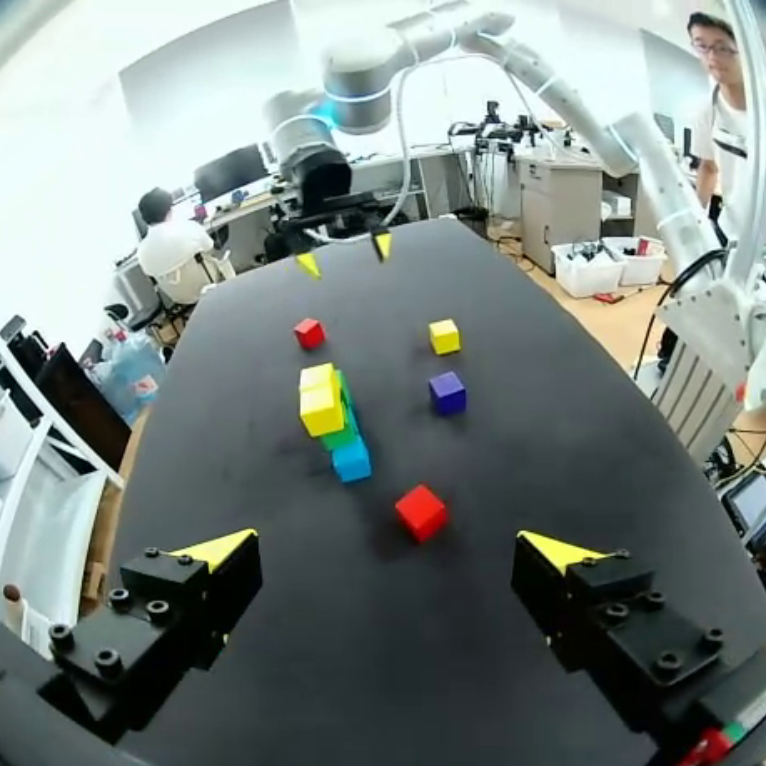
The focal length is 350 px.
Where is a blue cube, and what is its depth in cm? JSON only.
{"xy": [352, 466], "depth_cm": 32.6}
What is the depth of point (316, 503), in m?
0.330
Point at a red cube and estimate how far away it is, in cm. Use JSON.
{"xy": [423, 509], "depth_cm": 27.4}
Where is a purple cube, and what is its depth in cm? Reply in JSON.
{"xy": [448, 391], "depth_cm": 35.6}
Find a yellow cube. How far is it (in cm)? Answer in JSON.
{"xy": [322, 416], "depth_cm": 29.3}
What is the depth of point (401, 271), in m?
0.631
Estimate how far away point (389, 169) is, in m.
2.476
